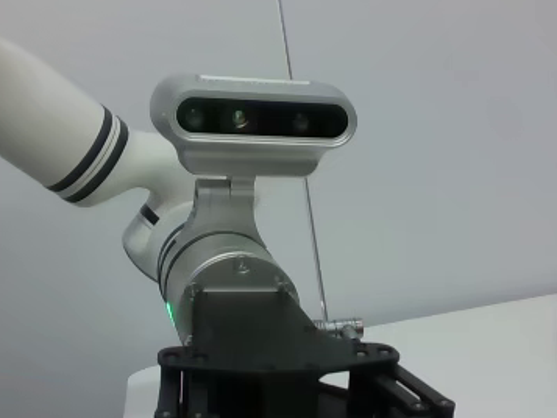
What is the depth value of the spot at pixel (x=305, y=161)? From the viewpoint of this photo, the spot at pixel (x=305, y=161) is 0.490 m away.
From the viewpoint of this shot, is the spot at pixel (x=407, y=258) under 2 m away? Yes.
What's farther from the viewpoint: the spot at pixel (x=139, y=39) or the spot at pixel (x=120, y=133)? Of the spot at pixel (x=139, y=39) and the spot at pixel (x=120, y=133), the more remote from the camera is the spot at pixel (x=139, y=39).
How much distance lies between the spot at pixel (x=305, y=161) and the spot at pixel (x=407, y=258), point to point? The 3D distance between the spot at pixel (x=305, y=161) and the spot at pixel (x=407, y=258) comes to 0.406 m.
